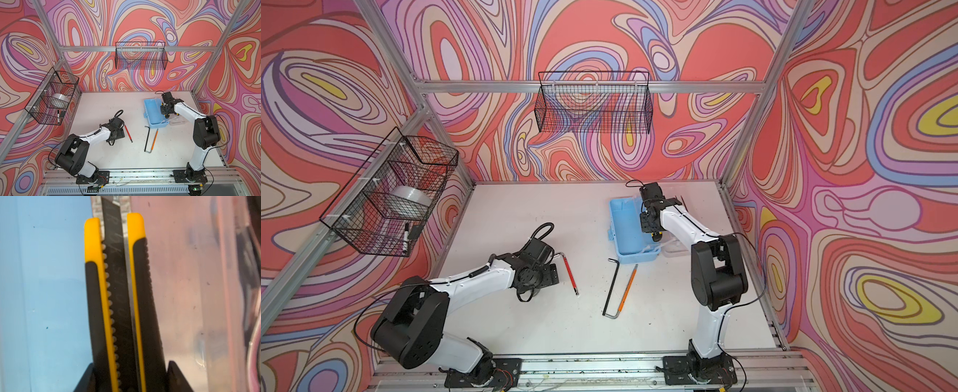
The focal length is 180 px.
The sideways and vertical offset from the gripper's axis to the yellow-black cutter at (119, 279) is 0 inches to the left and 2 inches up.
Relative to the camera, the yellow-black cutter at (119, 279) sits at a depth of 3 inches.
